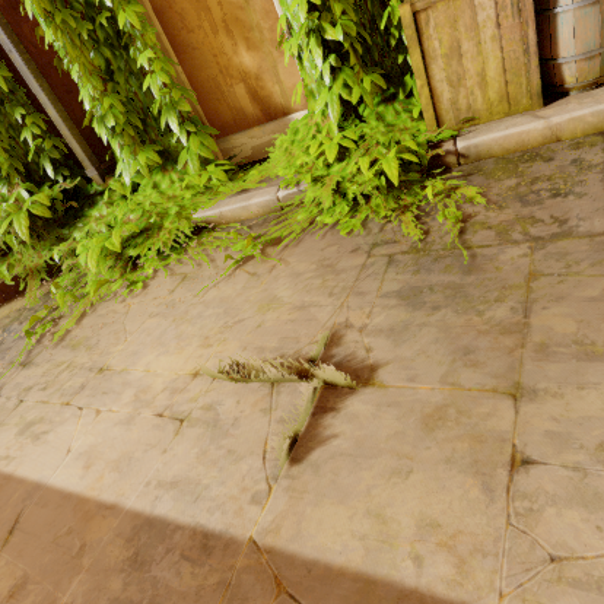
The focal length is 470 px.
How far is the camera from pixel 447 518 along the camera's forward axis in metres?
1.49

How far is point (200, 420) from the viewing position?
2322 millimetres

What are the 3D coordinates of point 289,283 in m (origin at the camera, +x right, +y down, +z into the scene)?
(-0.07, -0.12, 3.04)

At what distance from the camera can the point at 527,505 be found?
1425 mm

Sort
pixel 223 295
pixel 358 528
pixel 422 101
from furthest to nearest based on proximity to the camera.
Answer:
pixel 422 101 → pixel 223 295 → pixel 358 528

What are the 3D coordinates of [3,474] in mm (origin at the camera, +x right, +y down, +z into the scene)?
(-1592, 925, 2595)

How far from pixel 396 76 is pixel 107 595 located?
398cm

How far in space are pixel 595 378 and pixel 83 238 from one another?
4687 mm

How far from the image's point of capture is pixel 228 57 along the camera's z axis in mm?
4544

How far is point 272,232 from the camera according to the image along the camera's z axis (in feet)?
12.4

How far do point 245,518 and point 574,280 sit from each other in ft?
5.74

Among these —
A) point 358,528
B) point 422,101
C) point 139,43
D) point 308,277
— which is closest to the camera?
point 358,528

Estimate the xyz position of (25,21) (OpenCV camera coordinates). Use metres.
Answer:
(-2.78, -2.84, 4.82)

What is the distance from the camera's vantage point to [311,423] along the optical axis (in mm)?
2029

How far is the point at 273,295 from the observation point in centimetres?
300

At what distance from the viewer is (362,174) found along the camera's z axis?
3557mm

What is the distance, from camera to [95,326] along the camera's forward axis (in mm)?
3638

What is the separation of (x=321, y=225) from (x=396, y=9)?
1.78m

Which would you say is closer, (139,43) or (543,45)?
(543,45)

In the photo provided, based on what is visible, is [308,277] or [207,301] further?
[207,301]

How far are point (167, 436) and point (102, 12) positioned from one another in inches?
154

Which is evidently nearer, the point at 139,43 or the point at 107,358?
the point at 107,358

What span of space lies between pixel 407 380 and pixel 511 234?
3.74 ft
